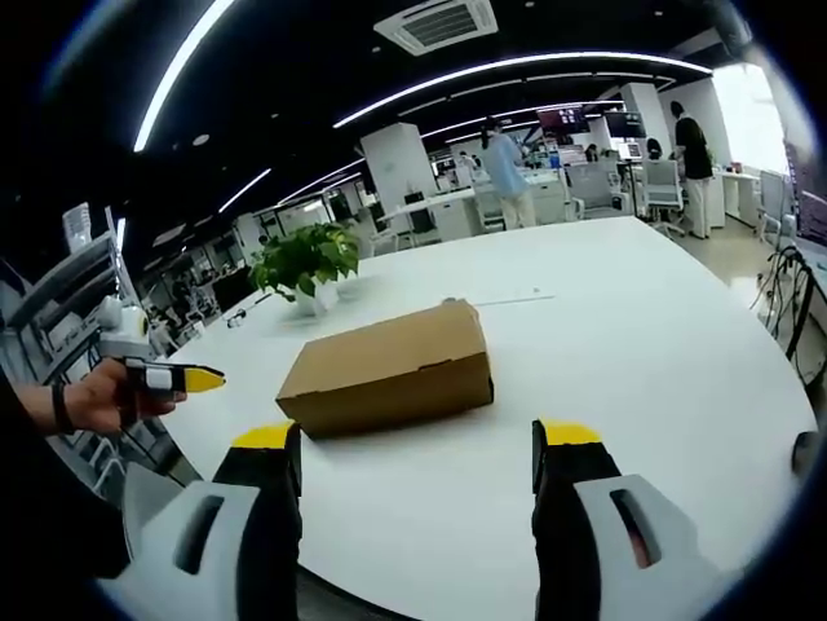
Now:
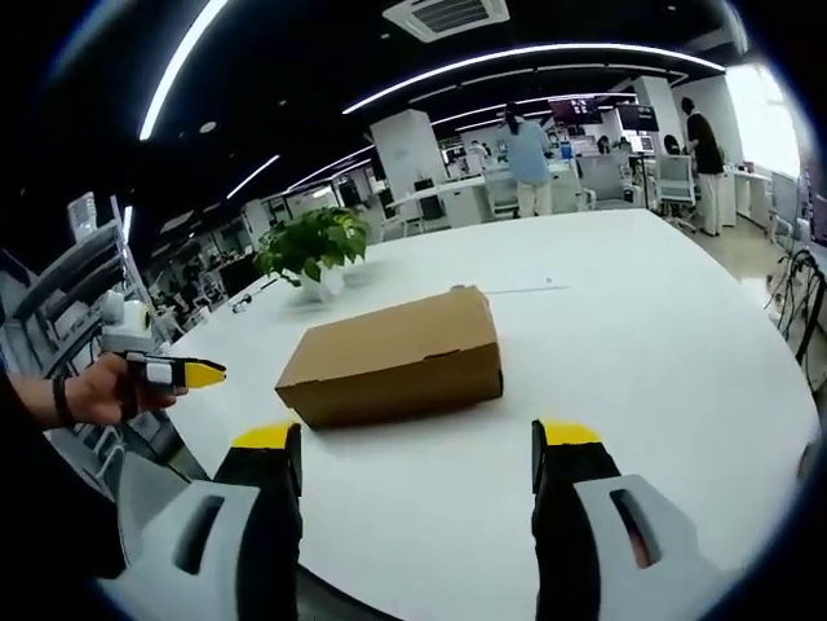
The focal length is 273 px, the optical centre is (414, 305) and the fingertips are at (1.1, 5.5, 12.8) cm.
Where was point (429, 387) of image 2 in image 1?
[423, 396]
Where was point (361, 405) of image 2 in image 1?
[358, 414]
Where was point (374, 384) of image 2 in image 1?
[370, 394]
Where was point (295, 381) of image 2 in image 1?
[295, 392]
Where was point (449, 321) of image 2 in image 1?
[441, 333]
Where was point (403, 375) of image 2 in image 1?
[398, 385]
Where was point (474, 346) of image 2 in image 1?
[465, 356]
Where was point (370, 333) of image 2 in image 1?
[366, 346]
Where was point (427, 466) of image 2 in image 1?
[422, 470]
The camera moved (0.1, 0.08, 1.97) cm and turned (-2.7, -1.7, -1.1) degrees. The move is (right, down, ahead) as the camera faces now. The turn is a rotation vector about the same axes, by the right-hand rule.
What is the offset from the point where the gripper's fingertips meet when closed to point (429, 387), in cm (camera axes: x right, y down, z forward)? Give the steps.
Match in image 1: (423, 396)
Lens distortion: small
Corrected for the turn = (423, 396) rotated by (2.7, 1.7, 1.1) degrees = (429, 382)
Shift in y = 382 - 387 = -5 px, too small to triangulate
Depth by eye ≈ 31.1 cm
Right of the camera ≈ 1.8 cm
Down from the camera ≈ 9.6 cm
Offset = (right, down, depth) - fingertips = (1.8, 9.6, 31.1) - (1.1, 5.5, 12.8) = (0.7, 4.1, 18.3) cm
Between the fingers? no
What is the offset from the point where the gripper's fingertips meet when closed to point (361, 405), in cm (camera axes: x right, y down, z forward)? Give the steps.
Match in image 1: (358, 414)
Lens distortion: small
Corrected for the turn = (358, 414) rotated by (2.7, 1.7, 1.1) degrees = (365, 398)
Shift in y = 398 - 405 = -7 px, too small to triangulate
Depth by eye ≈ 33.1 cm
Right of the camera ≈ -6.9 cm
Down from the camera ≈ 12.9 cm
Offset = (right, down, depth) - fingertips = (-6.9, 12.9, 33.1) - (1.1, 5.5, 12.8) = (-8.0, 7.4, 20.3) cm
Between the fingers? no
